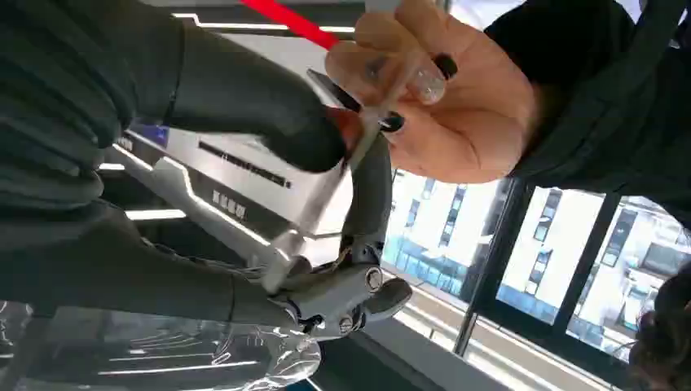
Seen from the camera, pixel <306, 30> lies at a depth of 1027 millimeters.
